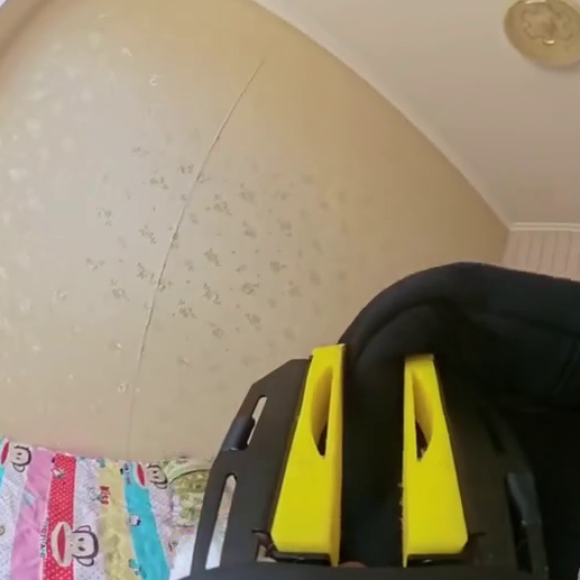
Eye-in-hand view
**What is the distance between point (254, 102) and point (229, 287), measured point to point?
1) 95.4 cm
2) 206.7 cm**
1

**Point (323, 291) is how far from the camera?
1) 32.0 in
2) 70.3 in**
2

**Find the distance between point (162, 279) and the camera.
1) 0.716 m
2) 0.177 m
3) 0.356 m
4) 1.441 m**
4

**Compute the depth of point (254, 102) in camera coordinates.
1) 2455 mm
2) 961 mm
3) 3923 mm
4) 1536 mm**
4

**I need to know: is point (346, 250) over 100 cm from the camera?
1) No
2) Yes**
2

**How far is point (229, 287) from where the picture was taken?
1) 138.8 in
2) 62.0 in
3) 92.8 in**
2

